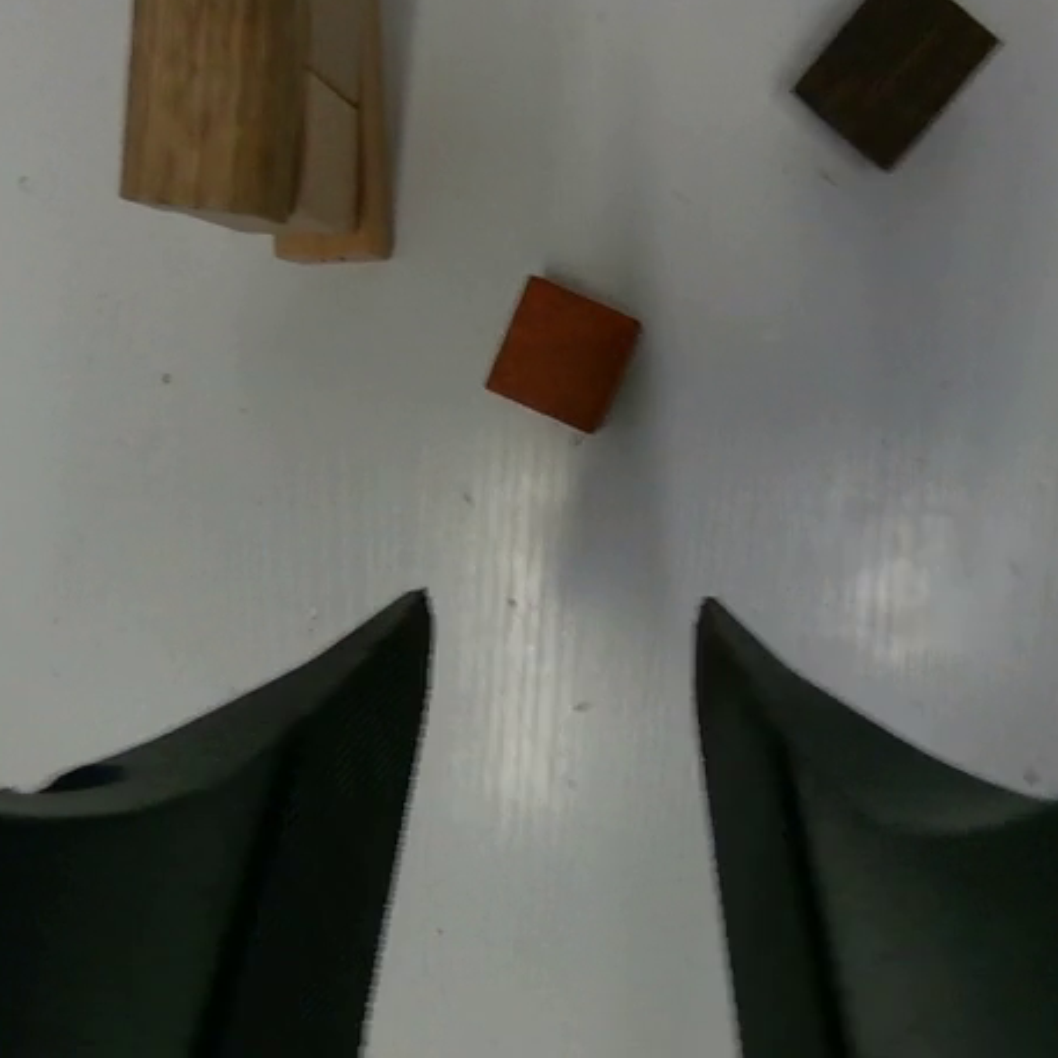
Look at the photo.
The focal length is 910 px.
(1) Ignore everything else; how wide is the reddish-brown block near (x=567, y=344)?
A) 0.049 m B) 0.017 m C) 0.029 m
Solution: C)
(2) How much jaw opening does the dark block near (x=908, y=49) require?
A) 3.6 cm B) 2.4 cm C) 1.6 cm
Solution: A)
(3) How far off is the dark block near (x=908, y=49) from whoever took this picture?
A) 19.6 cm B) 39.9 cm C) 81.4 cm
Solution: A)
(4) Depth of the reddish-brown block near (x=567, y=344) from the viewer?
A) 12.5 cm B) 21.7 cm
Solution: B)
